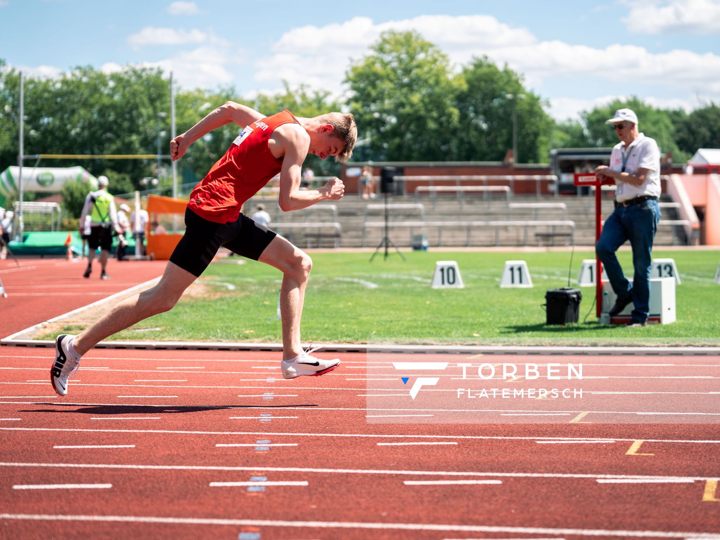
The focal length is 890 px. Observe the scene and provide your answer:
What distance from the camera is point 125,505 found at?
347 centimetres

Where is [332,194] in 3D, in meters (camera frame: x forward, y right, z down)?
(5.47, -0.17, -0.46)

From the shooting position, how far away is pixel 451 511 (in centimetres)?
341

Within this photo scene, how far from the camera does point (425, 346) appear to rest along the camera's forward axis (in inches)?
315

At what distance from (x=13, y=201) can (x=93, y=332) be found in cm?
5402

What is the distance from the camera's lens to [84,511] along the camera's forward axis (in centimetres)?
339

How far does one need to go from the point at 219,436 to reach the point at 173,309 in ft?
24.9

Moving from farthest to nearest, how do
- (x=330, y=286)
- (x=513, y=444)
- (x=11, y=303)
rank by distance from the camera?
(x=330, y=286)
(x=11, y=303)
(x=513, y=444)

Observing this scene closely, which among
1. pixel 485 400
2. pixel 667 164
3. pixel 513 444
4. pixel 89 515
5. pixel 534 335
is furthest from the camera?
pixel 667 164

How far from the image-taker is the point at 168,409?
545cm

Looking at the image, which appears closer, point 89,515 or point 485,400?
point 89,515

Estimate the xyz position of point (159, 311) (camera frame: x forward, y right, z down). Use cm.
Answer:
(571, -128, 27)

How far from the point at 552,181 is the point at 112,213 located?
36.0 metres

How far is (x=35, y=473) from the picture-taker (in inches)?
154

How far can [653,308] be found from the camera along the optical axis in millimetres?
9773

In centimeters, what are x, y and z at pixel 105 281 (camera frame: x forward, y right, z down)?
(1801, -512, 23)

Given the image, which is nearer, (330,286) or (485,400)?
(485,400)

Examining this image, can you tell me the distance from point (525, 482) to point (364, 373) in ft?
10.3

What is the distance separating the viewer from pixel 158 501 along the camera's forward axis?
3.53m

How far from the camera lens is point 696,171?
49.2m

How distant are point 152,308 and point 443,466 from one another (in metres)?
2.35

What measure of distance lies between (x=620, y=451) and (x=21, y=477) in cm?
278
